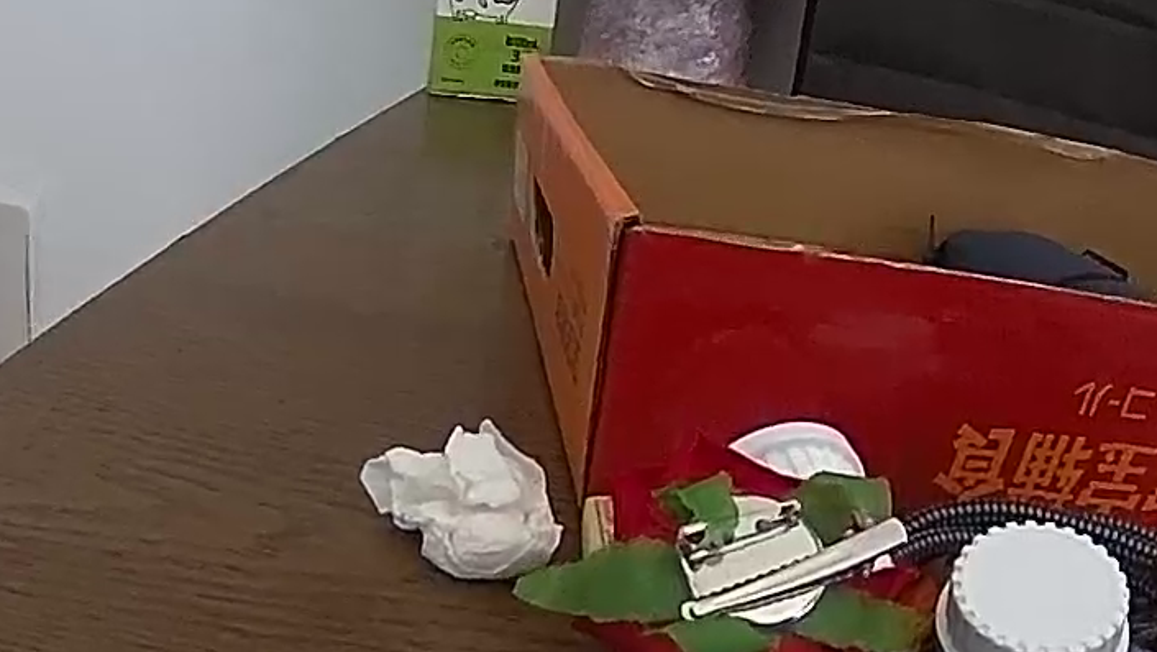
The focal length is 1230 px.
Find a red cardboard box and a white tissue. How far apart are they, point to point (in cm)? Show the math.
Red cardboard box: at (722, 266), depth: about 25.5 cm
White tissue: at (486, 511), depth: about 25.9 cm
Gap across the image: about 7.2 cm
Depth gap = 25.9 - 25.5 = 0.4 cm
Straight-line distance = sqrt(gap across the image^2 + depth gap^2) = sqrt(7.2^2 + 0.4^2) = 7.2 cm
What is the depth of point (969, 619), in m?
0.223
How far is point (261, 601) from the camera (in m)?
0.246
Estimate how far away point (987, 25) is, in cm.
61.9
